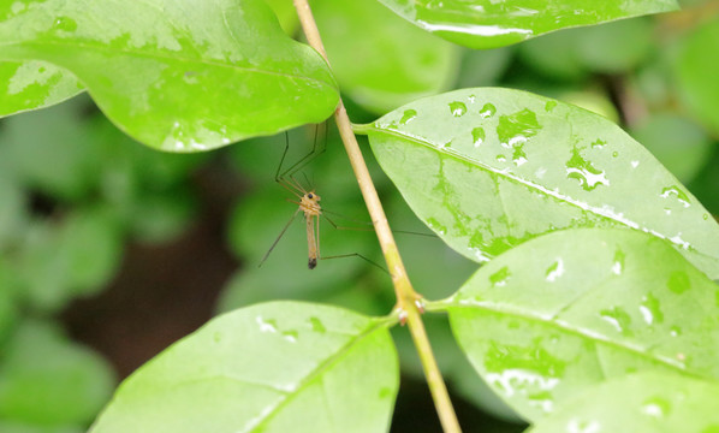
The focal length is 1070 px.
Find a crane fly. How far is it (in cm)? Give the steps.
Position in the image: (310, 207)
Opposite edges: (285, 132), (333, 257)
Apparent span = √((333 − 285)² + (257 − 132)²) = 134 px
True span ≈ 2.0 cm
Depth = focal length × true span / apparent span = 1070 × 2.0 / 134 = 16.0 cm
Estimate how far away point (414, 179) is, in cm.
11.4
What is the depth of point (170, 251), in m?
0.222
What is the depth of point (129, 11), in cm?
10.4
